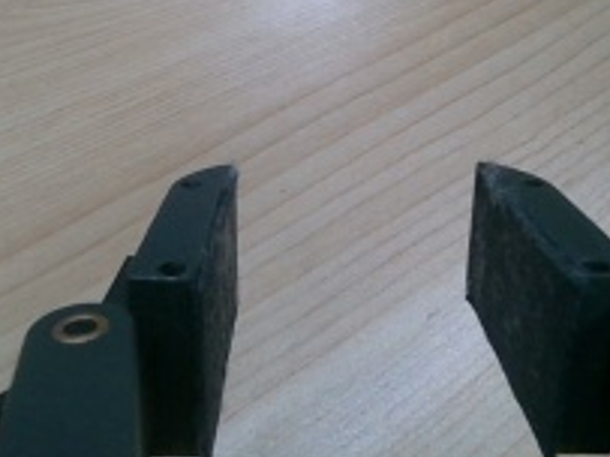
the spot at pixel (106, 154) depth from viewpoint: 20.1 centimetres
measured depth of the spot at pixel (488, 434): 15.6 centimetres
the spot at pixel (422, 121) distance to camera: 20.9 centimetres
the spot at pixel (440, 100) z distance from camera: 21.4 centimetres
the spot at pixel (271, 347) camera depth: 16.8 centimetres
the spot at pixel (314, 350) depth: 16.7 centimetres
dist the spot at pixel (106, 154) to the spot at pixel (295, 208): 6.3 centimetres
